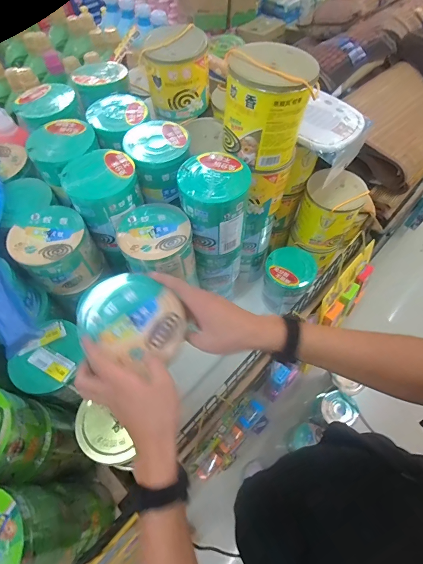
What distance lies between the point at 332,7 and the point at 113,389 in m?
1.597

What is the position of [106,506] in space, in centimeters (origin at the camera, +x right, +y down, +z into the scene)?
(-22.0, 46.9, 64.0)

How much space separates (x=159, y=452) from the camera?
33.0 cm

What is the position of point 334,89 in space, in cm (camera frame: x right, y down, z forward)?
(40.2, -62.9, 100.0)

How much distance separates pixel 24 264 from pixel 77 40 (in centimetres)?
124.0

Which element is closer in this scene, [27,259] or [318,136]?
[27,259]

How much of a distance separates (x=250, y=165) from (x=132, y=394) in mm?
448

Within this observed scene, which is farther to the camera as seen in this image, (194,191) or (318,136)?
(318,136)

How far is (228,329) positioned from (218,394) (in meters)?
0.354

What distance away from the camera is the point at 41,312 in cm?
59.1

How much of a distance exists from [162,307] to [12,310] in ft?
0.771

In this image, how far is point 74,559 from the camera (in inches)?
20.46

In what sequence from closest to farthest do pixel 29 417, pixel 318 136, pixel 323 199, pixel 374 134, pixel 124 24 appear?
pixel 29 417 < pixel 318 136 < pixel 323 199 < pixel 374 134 < pixel 124 24

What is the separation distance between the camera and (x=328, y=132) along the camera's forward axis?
0.662 m

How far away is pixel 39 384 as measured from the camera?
0.552 meters

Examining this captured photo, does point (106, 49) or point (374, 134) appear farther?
point (106, 49)

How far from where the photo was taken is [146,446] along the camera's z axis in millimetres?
336

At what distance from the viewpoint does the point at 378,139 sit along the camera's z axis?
3.179 feet

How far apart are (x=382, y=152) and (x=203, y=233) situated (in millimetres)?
684

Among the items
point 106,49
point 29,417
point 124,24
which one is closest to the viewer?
point 29,417

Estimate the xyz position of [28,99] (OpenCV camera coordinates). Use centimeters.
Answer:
(-39.9, -39.9, 66.9)

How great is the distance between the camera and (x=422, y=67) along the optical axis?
1.084m

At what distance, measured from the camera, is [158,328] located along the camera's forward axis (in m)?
0.419
